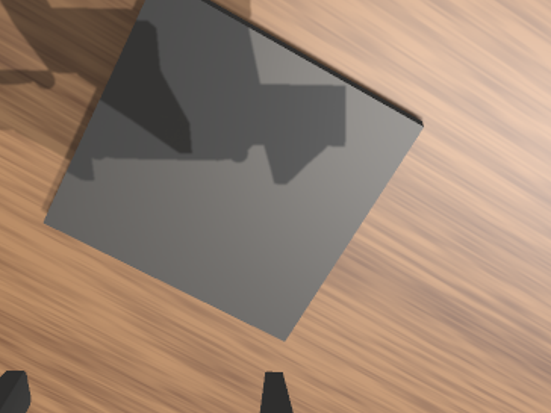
the point at 441,120 depth (from camera): 21 centimeters
range to the tile located at 227,161: 22 centimeters
viewer distance to the point at 454,179: 22 centimeters
3D dist the tile located at 227,161 to the point at 200,342: 6 centimeters
